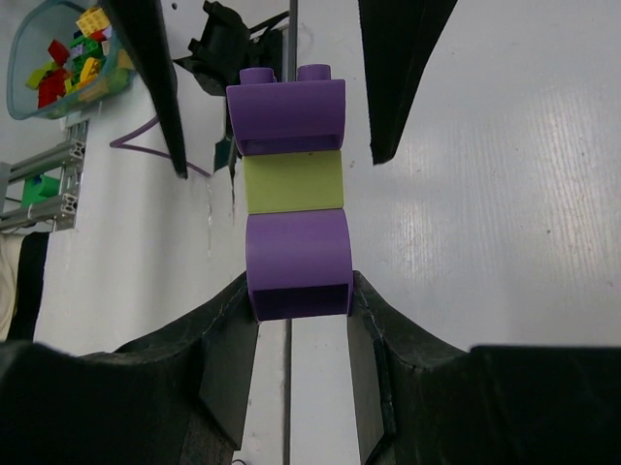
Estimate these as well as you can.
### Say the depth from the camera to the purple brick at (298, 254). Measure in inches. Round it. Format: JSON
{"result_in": 5}

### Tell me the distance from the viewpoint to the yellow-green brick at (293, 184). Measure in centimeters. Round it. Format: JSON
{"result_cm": 12}

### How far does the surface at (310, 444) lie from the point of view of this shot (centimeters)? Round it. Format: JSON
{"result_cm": 42}

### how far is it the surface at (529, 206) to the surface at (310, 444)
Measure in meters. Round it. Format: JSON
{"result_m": 0.34}

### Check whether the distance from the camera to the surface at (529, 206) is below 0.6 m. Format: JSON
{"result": true}

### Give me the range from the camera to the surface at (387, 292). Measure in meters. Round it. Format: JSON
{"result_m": 0.41}

